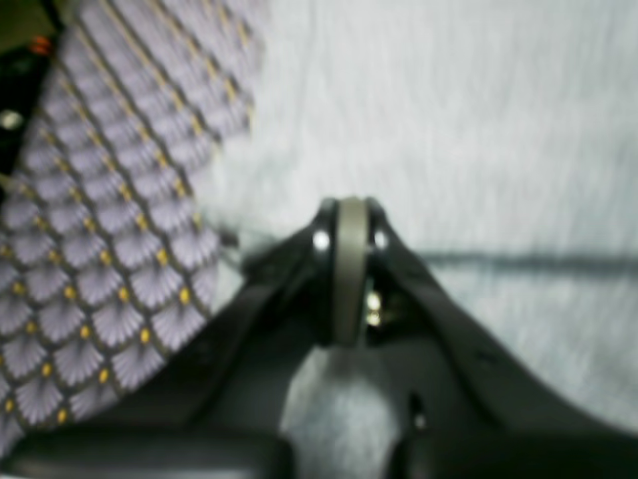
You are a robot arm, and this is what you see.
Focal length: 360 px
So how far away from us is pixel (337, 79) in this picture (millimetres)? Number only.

179

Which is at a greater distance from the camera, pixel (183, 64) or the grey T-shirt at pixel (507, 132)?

pixel (183, 64)

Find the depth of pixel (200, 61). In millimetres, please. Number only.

226

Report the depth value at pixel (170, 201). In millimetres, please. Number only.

200

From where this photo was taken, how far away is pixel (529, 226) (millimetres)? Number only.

121

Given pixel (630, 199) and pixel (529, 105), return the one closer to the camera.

pixel (630, 199)

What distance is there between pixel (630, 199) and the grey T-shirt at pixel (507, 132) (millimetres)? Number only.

47

